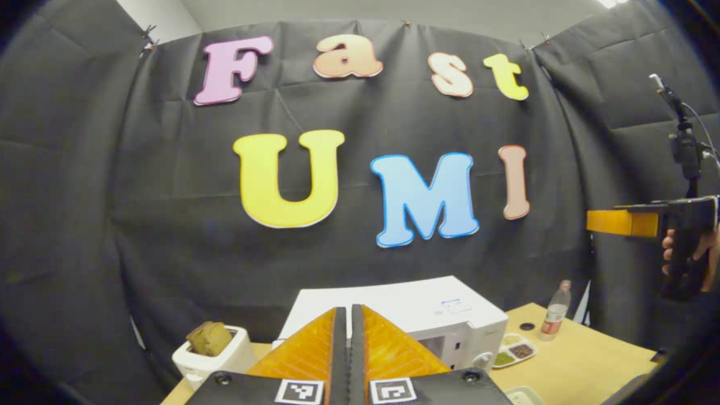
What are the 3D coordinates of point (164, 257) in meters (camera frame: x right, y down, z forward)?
(-0.632, 0.214, 0.650)

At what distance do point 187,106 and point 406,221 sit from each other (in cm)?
91.3

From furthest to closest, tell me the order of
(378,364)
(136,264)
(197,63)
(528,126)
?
(528,126) > (197,63) > (136,264) > (378,364)

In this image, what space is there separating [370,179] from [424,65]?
0.582m

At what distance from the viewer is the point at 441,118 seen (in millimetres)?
891

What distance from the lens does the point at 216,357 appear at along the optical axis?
403 millimetres

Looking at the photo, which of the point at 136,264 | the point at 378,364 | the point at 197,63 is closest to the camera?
the point at 378,364

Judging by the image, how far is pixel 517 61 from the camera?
951 mm

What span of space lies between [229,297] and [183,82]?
0.920 meters

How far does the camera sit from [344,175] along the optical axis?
0.832 meters

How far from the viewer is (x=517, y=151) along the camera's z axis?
915 mm

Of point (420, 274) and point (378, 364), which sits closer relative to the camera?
point (378, 364)

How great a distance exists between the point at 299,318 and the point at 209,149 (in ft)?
2.125

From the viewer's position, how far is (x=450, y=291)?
0.577 m

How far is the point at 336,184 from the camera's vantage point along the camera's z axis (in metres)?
0.812

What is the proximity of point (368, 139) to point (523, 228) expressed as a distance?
75.8cm

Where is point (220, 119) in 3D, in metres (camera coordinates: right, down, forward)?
(-0.478, -0.320, 0.756)

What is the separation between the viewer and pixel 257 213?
2.460 feet

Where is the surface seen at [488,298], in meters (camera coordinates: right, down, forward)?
(0.513, 0.437, 0.880)

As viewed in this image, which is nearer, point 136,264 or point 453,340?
point 453,340

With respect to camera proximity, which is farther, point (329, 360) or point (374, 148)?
point (374, 148)

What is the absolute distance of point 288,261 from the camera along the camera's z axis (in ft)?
2.505

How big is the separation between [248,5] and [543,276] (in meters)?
2.991
